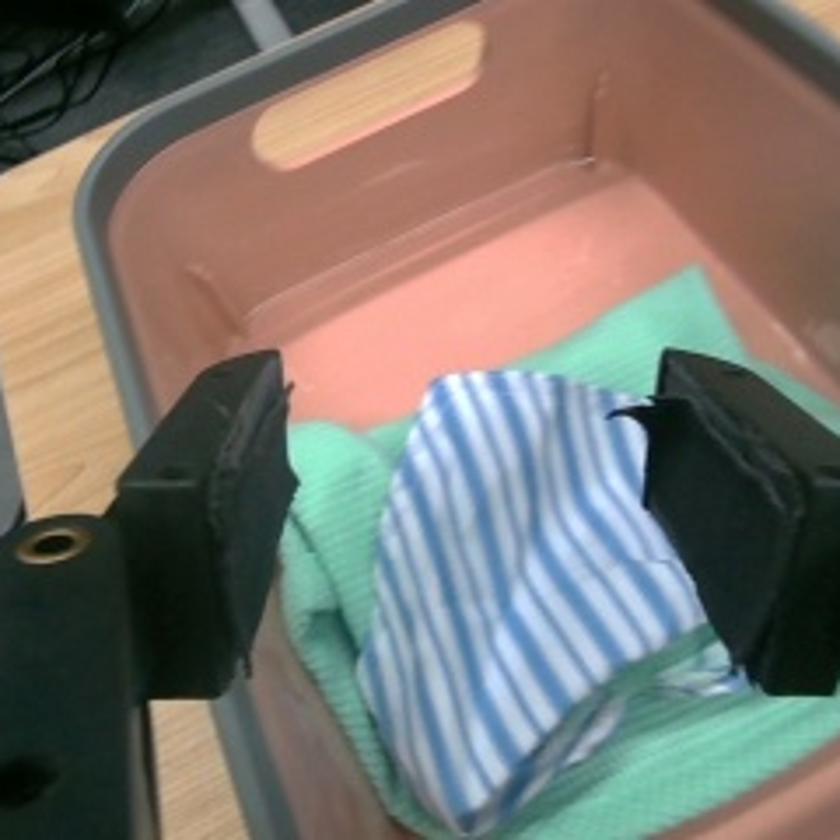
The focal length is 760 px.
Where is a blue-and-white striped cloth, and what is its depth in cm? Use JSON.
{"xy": [533, 579], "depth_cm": 19.5}
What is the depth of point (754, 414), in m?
0.091
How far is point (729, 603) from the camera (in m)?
0.089
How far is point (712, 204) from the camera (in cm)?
25.6
